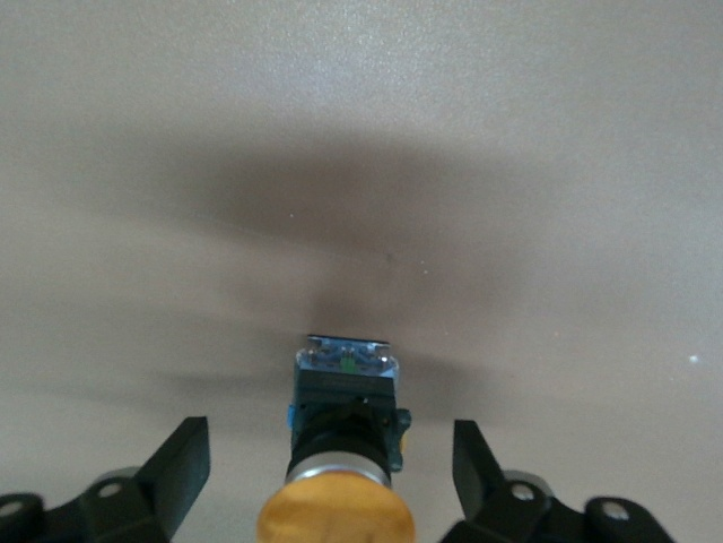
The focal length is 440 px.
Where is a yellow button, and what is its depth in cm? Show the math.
Location: (334, 515)
Opposite edges: (263, 506), (407, 506)
Apparent span = 407 - 263 = 144 px
True span ≈ 3.3 cm
Distance = focal length * true span / apparent span = 440 * 3.3 / 144 = 10.1 cm
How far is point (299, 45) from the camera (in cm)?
13.5
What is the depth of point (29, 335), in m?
0.164
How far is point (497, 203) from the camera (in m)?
0.152
